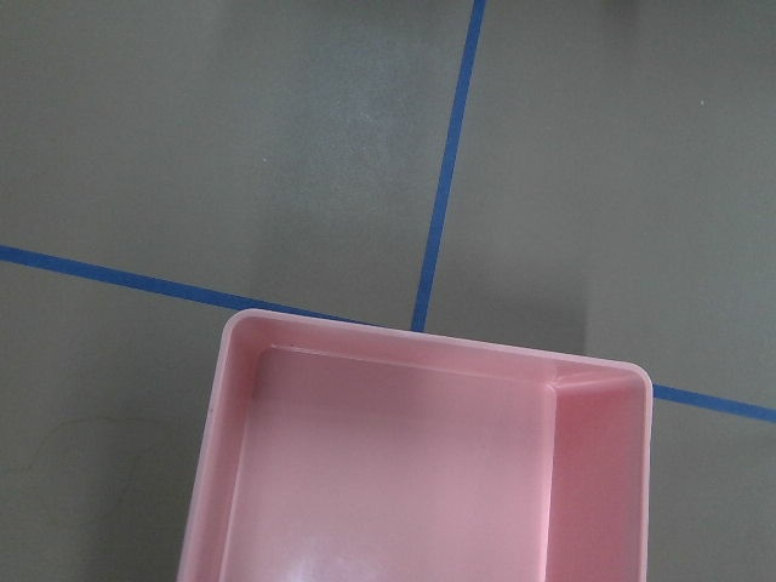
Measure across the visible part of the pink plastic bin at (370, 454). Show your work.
True size ≈ 24.6 cm
Edges: (203, 445), (648, 460)
Size in pixels = √((648 − 203)² + (460 − 445)²) = 445 px
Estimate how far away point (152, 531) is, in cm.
36.5
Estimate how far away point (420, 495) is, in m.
0.392
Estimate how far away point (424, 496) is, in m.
0.393
